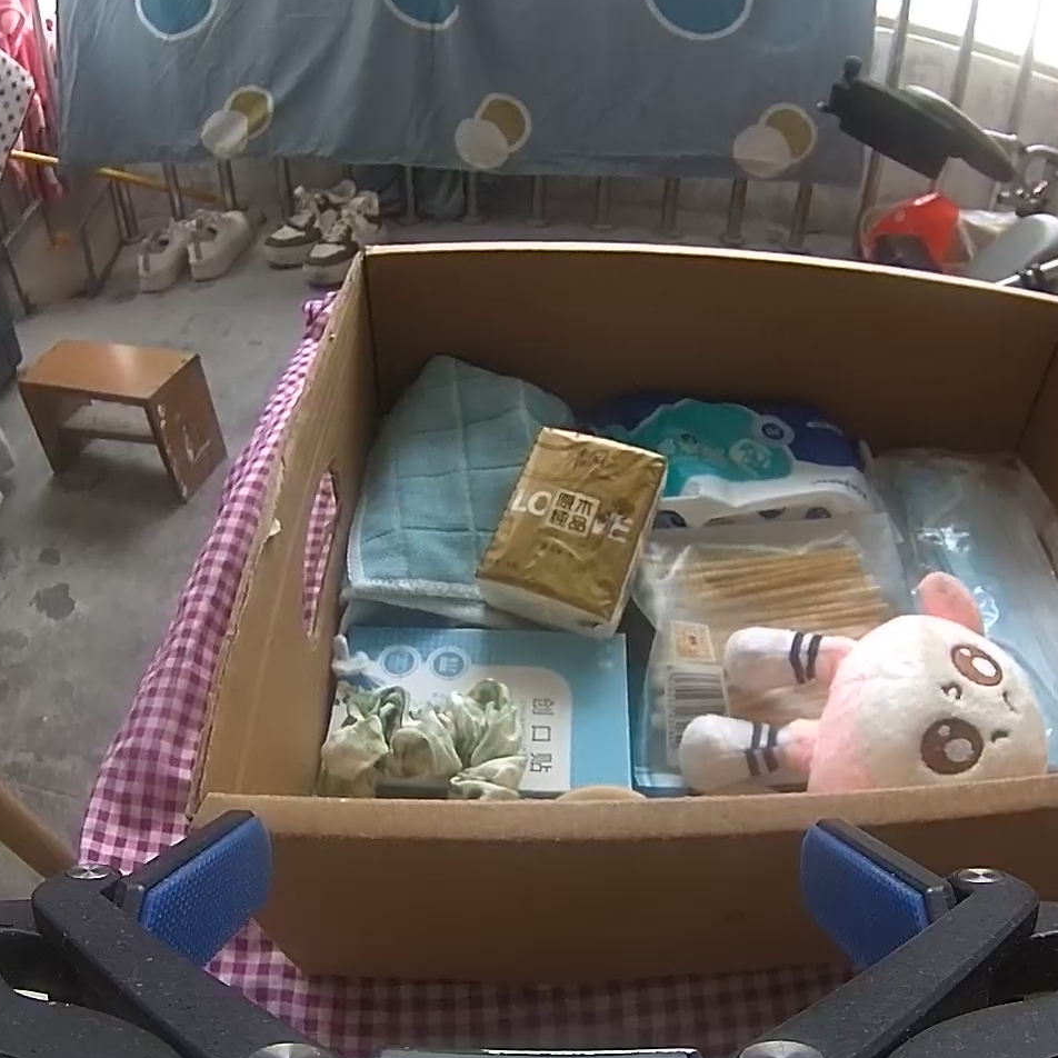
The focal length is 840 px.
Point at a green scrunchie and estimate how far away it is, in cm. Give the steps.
Position in the image: (412, 747)
Edge pixels: (328, 736), (523, 740)
Apparent size = √((523 − 328)² + (740 − 736)²) = 195 px
True size ≈ 6.0 cm
Depth = focal length × true size / apparent size = 840 × 6.0 / 195 = 25.8 cm
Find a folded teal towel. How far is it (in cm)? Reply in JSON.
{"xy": [423, 486], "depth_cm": 32.7}
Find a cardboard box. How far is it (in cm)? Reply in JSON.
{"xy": [535, 875], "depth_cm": 18.1}
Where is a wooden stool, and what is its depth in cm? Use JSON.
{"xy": [117, 368], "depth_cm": 99.5}
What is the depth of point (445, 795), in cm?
24.9
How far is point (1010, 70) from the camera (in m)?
1.21
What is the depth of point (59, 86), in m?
1.30
